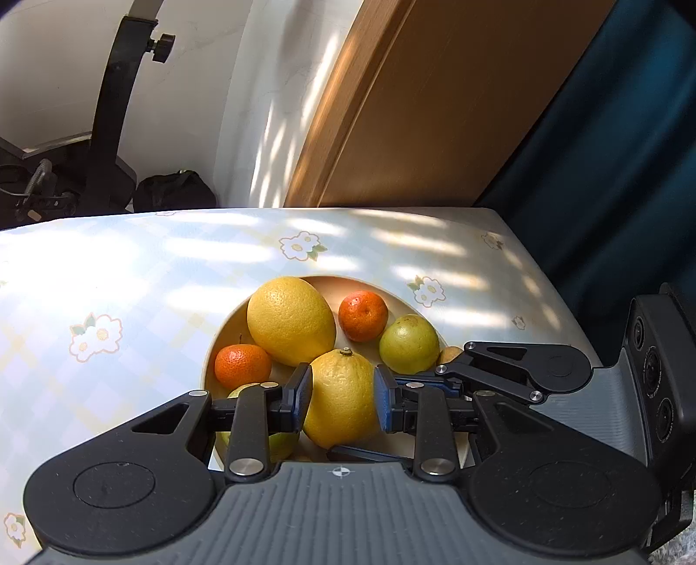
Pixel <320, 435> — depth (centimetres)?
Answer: 15.4 centimetres.
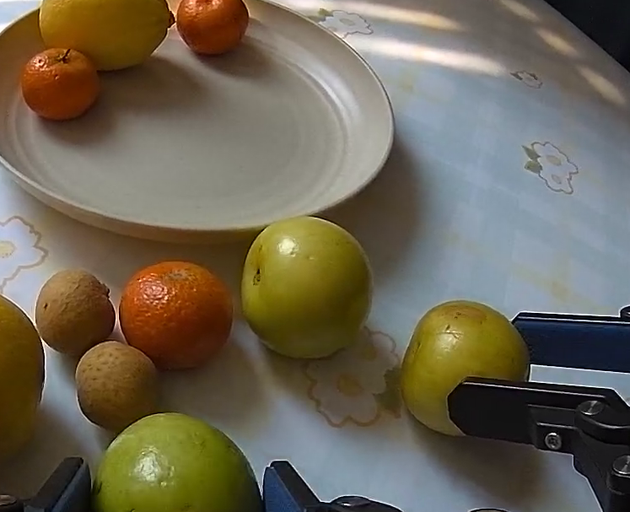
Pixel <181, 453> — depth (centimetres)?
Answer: 13.5 centimetres.
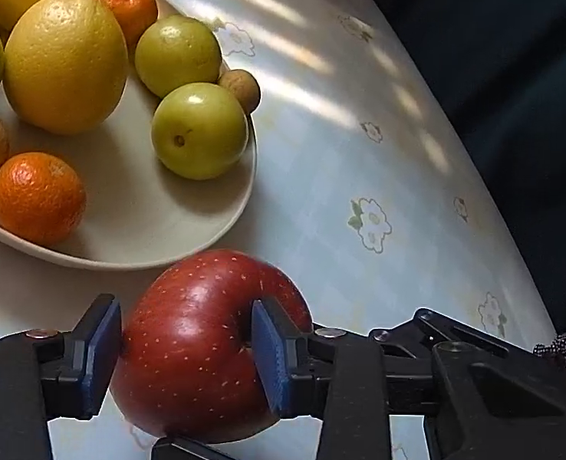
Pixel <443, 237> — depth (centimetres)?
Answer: 45.1 centimetres.
